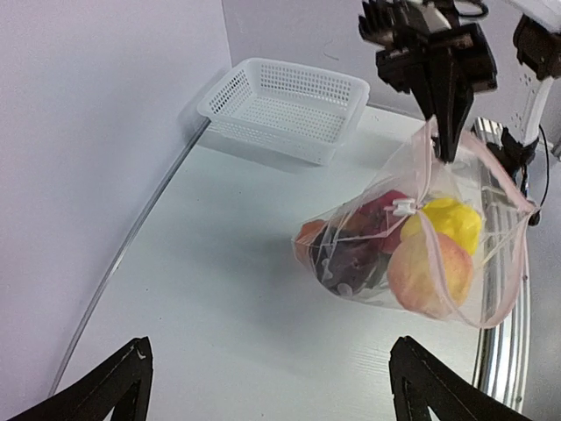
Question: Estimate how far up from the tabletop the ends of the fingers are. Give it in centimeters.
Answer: The drop is 38.7 cm.

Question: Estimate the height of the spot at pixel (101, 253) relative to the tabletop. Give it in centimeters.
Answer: It's 2.9 cm up.

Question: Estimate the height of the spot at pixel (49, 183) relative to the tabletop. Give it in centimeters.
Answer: It's 22.8 cm up.

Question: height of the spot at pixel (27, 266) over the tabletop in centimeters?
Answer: Its height is 17.3 cm.

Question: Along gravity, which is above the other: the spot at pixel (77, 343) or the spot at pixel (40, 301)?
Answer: The spot at pixel (40, 301) is higher.

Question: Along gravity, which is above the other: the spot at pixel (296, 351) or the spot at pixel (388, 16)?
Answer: The spot at pixel (388, 16) is higher.

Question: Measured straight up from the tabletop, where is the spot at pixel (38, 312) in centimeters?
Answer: Its height is 10.4 cm.

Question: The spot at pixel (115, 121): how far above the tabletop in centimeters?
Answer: Its height is 20.1 cm.

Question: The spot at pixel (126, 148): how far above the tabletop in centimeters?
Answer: Its height is 13.8 cm.

